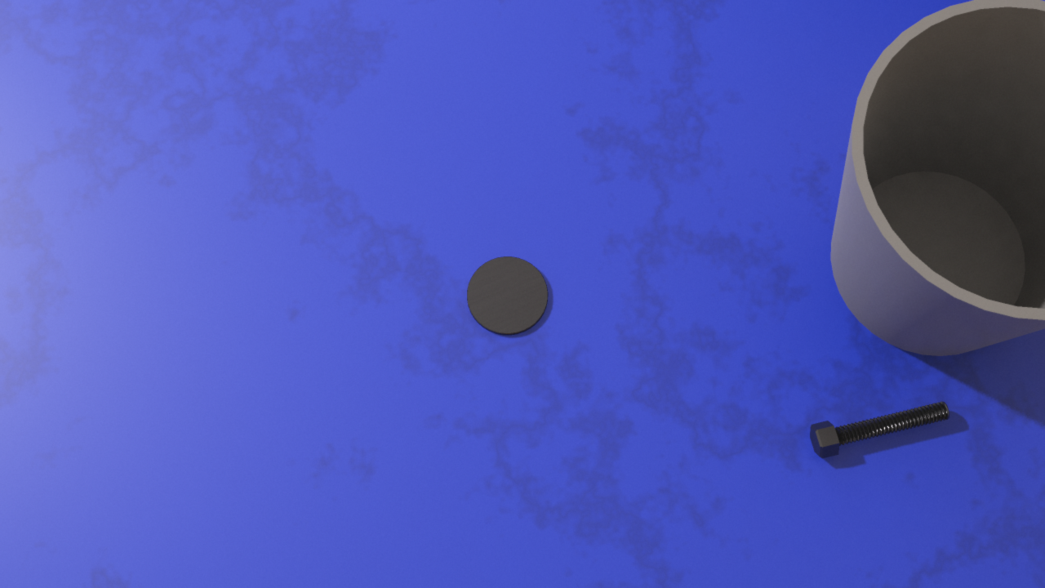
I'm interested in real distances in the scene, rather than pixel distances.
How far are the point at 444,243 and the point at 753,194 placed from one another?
0.101 m

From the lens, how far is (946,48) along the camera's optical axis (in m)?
0.378

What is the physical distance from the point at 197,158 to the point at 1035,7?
258 mm

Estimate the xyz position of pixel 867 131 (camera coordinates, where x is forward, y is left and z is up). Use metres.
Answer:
(0.384, -0.097, 0.046)

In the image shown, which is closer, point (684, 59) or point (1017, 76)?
point (1017, 76)

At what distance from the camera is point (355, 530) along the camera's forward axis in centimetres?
40.7

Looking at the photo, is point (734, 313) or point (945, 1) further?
point (945, 1)

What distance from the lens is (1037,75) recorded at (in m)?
0.387

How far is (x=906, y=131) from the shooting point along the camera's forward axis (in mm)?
414

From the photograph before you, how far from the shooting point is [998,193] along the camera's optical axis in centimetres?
43.3

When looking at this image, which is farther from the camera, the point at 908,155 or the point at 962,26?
the point at 908,155

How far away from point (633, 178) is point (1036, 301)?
12.9cm

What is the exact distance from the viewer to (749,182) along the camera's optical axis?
44.2cm

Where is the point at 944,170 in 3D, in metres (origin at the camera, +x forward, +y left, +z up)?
(0.437, -0.136, 0.040)

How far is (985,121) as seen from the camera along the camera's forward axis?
41.1 centimetres

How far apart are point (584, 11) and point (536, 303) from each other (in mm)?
105

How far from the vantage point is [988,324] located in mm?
356
